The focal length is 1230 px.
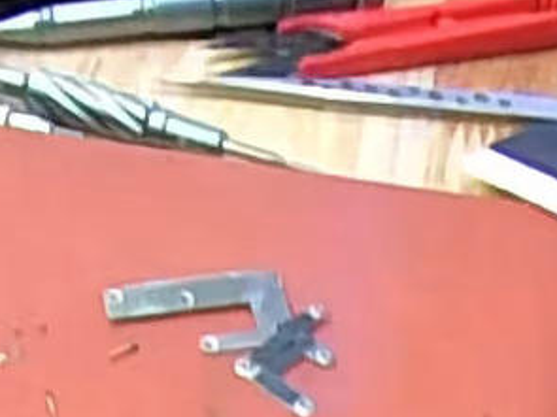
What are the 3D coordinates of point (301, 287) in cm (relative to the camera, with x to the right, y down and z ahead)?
(0.5, 1.7, 25.6)

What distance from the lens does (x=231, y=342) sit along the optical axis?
24.1cm

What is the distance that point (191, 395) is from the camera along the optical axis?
23.0 cm

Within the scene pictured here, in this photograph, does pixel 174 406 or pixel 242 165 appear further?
pixel 242 165

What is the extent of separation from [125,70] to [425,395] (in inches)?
5.87

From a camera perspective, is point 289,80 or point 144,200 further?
point 289,80

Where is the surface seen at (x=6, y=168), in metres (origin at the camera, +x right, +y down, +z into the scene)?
(-0.064, -0.009, 0.285)

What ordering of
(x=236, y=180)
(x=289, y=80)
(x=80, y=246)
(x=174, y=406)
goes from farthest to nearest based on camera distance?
(x=289, y=80)
(x=236, y=180)
(x=80, y=246)
(x=174, y=406)

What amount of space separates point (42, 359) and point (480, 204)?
0.11 meters

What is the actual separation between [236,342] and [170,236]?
0.120ft

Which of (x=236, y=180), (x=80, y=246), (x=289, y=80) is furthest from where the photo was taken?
(x=289, y=80)

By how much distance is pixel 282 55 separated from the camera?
0.35 meters

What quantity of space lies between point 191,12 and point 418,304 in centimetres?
13.2

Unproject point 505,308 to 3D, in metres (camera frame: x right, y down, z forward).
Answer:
(0.046, 0.021, 0.252)

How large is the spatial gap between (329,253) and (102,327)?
0.175 feet

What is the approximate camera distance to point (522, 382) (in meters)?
0.23

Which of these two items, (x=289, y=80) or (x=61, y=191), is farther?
(x=289, y=80)

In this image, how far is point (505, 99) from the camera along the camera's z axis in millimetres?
326

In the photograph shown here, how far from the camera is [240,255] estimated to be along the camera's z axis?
26.3 cm

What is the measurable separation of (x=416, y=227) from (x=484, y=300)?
0.03 metres

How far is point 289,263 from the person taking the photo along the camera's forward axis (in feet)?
0.86

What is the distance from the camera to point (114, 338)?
0.24 metres

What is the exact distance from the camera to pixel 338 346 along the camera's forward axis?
0.797 ft
